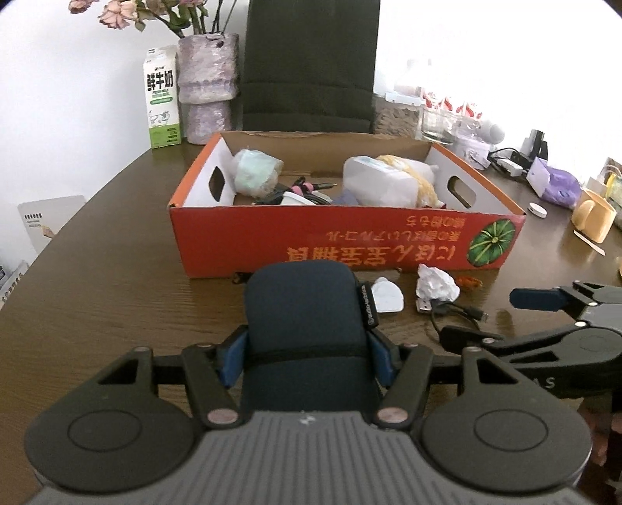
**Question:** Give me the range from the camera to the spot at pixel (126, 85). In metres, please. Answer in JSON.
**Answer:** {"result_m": 0.528}

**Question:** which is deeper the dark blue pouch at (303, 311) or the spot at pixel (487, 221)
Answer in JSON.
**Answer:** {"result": "spot at pixel (487, 221)"}

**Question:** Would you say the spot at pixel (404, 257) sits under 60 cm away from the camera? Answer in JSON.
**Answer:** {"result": true}

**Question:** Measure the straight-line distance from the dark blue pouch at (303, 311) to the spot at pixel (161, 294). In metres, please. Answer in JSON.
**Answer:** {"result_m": 0.150}

